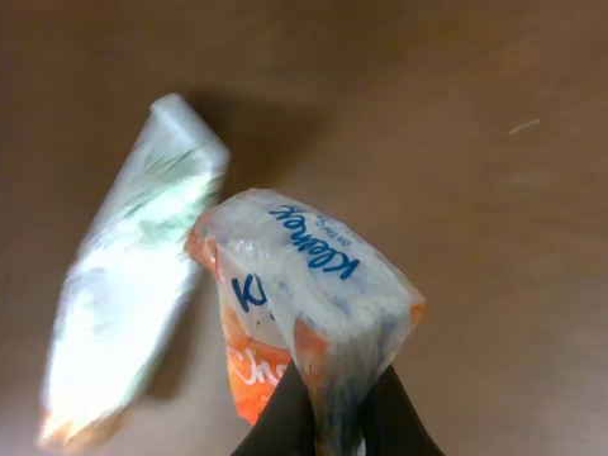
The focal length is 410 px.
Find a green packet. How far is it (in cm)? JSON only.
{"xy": [132, 274], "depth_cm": 21.4}
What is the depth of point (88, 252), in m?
0.208
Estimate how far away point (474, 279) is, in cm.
18.1
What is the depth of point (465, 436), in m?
0.191
